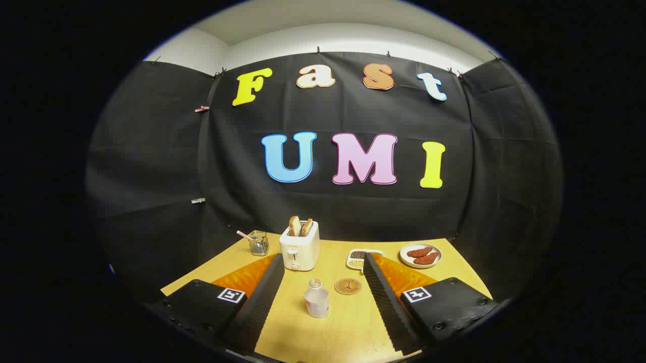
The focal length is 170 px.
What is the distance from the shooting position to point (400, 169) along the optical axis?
809mm

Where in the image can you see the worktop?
(343, 327)

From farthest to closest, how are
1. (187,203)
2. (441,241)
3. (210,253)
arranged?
(210,253) → (187,203) → (441,241)

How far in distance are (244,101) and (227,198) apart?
0.712m

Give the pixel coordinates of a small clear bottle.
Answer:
[317,298]

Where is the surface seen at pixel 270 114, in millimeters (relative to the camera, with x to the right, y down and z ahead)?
(-323, -480, 816)

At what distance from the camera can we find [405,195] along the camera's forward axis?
32.56 inches

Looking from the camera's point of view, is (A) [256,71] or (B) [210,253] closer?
(A) [256,71]

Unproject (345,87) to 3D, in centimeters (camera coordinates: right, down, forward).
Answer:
(10.6, -64.6, 76.4)

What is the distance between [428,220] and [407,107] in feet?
2.521

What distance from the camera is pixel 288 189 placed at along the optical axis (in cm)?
86.9

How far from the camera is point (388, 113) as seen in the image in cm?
77.3

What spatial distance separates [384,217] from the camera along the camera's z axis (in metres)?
0.851

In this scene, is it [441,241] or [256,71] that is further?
[256,71]

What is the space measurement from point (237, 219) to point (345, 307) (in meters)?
0.855

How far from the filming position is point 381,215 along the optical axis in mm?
851

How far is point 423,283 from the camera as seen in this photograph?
0.078m

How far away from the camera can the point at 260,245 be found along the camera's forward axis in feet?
2.098

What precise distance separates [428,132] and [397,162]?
0.301 metres

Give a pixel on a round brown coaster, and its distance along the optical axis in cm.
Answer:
(347,286), 45.4 cm
